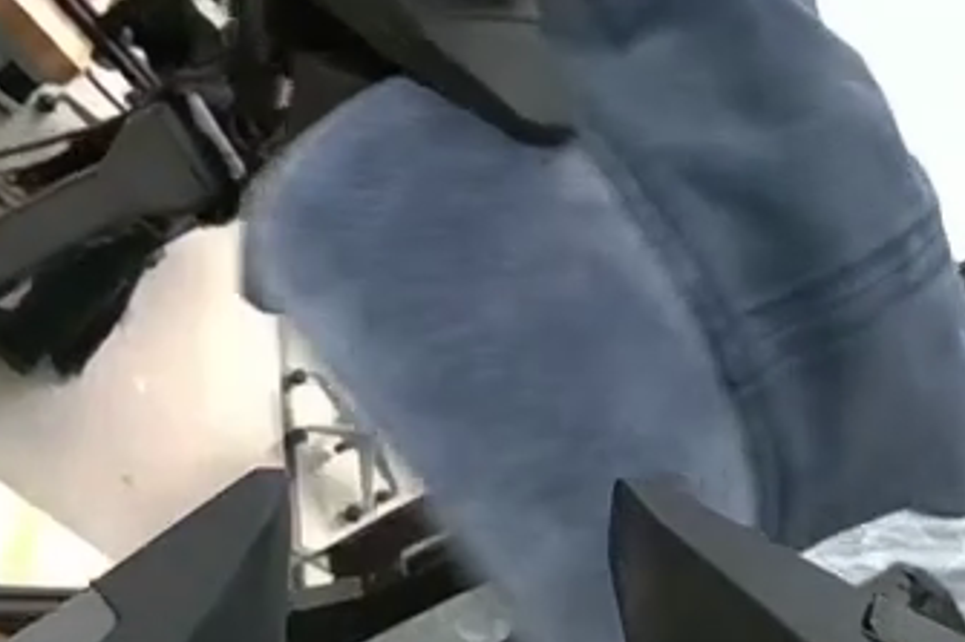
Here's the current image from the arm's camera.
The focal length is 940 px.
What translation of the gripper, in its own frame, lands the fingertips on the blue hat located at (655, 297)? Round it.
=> right: 4 cm, up: 1 cm, forward: 7 cm
